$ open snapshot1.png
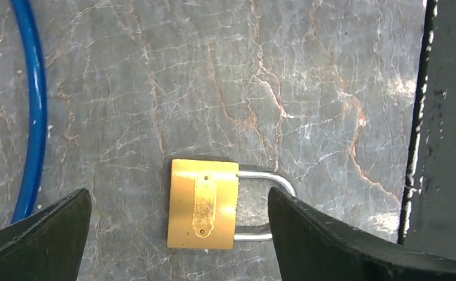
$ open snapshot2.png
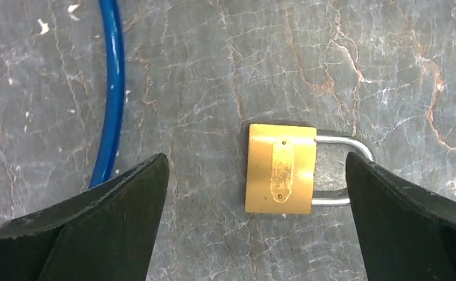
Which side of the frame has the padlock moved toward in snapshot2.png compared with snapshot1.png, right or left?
right
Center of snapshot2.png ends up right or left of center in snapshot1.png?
left
